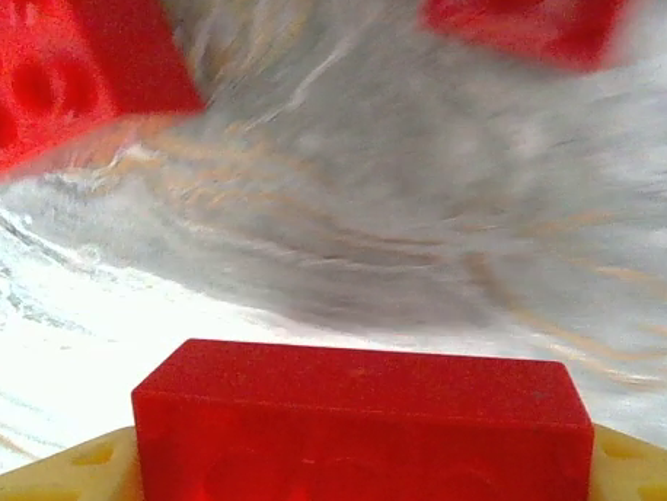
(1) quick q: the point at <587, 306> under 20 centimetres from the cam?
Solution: yes
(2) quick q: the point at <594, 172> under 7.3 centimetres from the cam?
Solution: no
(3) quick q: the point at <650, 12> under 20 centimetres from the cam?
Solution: yes
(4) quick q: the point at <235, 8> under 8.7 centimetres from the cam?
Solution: no
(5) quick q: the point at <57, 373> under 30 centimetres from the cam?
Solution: yes
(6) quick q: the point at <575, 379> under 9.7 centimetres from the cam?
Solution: no
